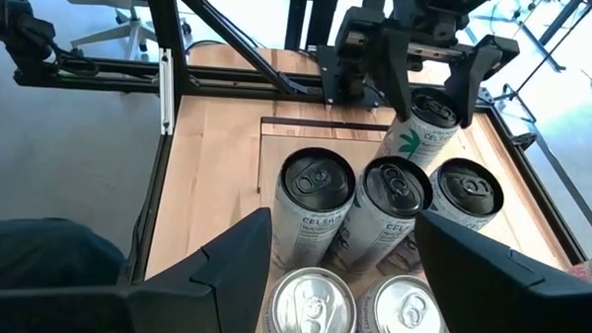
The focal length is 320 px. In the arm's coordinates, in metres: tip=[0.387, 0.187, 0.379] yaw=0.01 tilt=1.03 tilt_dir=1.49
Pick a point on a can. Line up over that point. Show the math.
Can: pixel (423, 136)
Going straight down, the gripper lands at: (310, 312)
Offset right in the picture ≈ 0.098 m
Offset up in the picture ≈ 0.149 m
Picture right, in the arm's axes = (cos(yaw), sin(yaw)) = (cos(0.01), sin(0.01)) = (1.000, 0.010)
Picture up, in the arm's axes = (-sin(yaw), cos(yaw)) = (-0.010, 1.000)
Move = offset right × picture right + offset up × picture up = 0.098 × (1.000, 0.010) + 0.149 × (-0.010, 1.000) = (0.097, 0.150) m
New position = tip + move = (0.387, 0.187) + (0.097, 0.150) = (0.484, 0.337) m
Distance to move = √(0.097² + 0.150²) = 0.179 m
Already lined up (within 0.02 m)? 0.179 ≥ 0.02, so no
